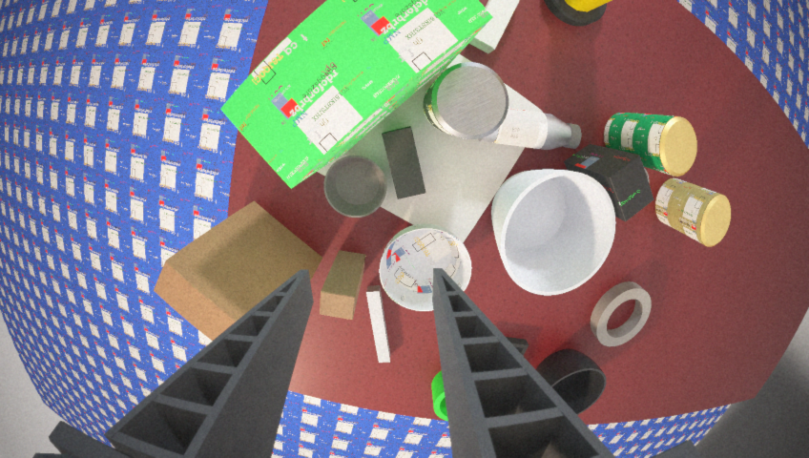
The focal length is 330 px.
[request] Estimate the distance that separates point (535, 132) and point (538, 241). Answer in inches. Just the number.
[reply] 6
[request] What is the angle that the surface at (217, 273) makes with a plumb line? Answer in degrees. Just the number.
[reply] 0
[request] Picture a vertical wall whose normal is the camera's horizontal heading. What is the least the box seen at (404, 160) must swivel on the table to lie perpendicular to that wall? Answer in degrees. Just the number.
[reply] 12
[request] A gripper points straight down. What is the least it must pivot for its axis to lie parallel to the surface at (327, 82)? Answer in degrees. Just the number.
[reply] 90
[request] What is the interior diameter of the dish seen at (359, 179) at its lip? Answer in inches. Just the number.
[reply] 3
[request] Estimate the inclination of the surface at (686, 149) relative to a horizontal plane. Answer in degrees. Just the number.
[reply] 0
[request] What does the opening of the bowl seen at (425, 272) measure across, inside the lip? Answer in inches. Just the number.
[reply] 4
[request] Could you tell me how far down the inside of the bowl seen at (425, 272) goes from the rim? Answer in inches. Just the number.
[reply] 2
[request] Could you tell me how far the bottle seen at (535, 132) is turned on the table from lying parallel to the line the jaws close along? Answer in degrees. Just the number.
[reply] 4
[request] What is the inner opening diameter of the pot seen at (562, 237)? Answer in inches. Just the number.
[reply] 5
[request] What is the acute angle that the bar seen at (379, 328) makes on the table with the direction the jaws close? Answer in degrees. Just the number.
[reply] 85
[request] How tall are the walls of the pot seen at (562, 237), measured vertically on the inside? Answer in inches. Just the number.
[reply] 4
